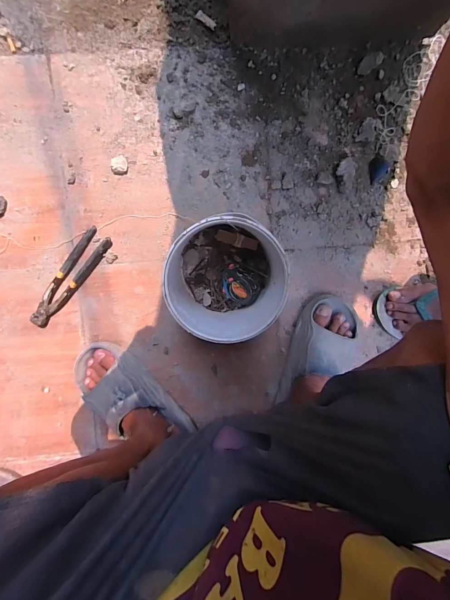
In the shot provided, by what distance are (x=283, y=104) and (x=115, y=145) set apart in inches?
13.16

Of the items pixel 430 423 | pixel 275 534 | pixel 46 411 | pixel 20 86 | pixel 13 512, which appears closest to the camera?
pixel 430 423

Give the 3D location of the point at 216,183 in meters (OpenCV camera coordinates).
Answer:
(-0.016, -0.232, 0.610)

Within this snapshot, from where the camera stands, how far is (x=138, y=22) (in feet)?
1.791

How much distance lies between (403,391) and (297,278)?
44.2 cm

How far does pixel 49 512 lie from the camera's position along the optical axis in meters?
0.253

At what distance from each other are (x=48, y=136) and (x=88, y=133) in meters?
0.076

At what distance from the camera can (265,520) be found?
28.1 centimetres

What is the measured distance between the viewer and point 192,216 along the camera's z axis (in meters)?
0.624

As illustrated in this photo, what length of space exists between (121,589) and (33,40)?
0.807 meters

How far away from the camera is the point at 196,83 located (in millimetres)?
574

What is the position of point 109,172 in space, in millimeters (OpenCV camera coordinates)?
(-224, -250, 600)

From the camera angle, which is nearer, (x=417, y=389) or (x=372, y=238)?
(x=417, y=389)

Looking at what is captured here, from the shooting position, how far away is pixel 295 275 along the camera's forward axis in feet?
2.144

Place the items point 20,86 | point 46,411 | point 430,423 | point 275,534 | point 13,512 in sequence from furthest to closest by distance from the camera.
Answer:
point 46,411 > point 20,86 > point 275,534 > point 13,512 > point 430,423

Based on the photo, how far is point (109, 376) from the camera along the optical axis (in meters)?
0.613

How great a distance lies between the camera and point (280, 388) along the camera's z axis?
681 millimetres

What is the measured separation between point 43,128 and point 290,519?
0.717 metres

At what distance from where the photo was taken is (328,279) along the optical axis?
66.4 centimetres

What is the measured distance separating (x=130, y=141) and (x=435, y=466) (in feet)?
2.114

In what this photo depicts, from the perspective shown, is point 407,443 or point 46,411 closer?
point 407,443

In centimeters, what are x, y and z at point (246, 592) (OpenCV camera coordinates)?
(1.6, 22.0, 25.5)

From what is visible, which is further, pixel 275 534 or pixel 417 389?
pixel 275 534
